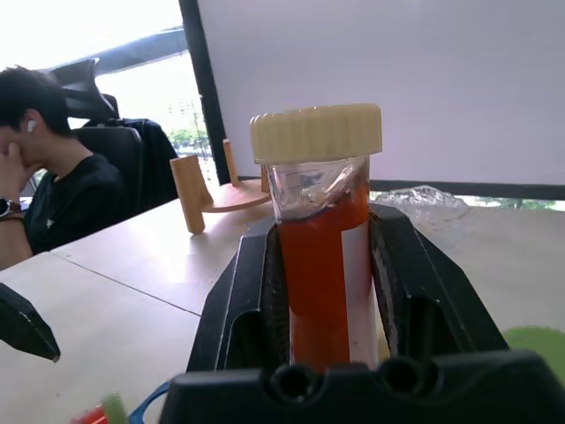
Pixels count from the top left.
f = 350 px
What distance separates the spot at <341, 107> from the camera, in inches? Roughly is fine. Approximately 3 in.
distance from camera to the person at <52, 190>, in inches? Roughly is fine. That's 39 in.
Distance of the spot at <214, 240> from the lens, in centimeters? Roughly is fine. Depth: 59 cm.
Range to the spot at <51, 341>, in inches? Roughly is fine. It's about 8 in away.
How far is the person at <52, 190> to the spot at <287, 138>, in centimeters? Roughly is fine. Looks like 112 cm.
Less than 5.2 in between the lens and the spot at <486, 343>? Yes
